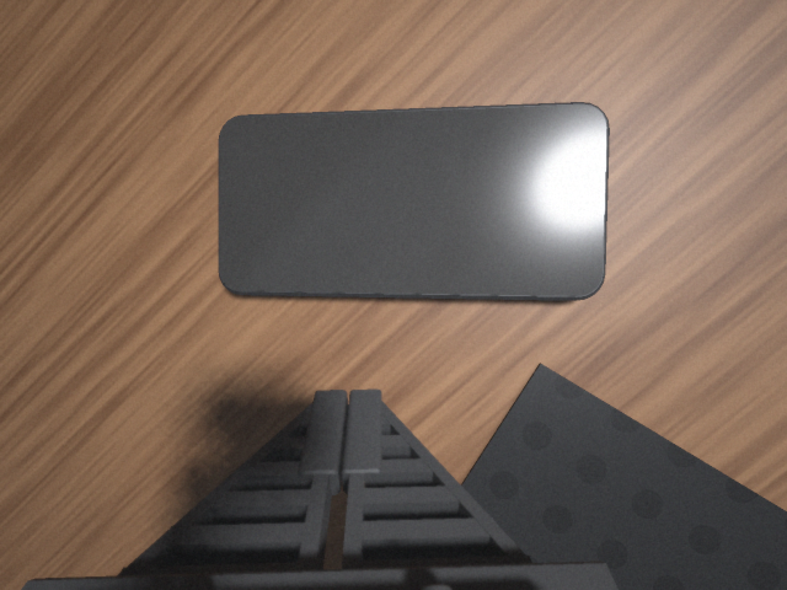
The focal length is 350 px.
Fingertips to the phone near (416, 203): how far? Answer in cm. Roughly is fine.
Around 8 cm
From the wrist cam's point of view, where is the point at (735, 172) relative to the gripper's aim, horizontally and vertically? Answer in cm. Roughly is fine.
15 cm to the right / 5 cm up
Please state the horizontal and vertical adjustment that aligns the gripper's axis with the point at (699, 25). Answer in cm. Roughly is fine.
14 cm to the right / 10 cm up
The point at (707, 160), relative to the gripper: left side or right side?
Right
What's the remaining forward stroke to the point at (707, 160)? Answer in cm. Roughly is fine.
Around 7 cm
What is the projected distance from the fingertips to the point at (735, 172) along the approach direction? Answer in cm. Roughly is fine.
Around 7 cm
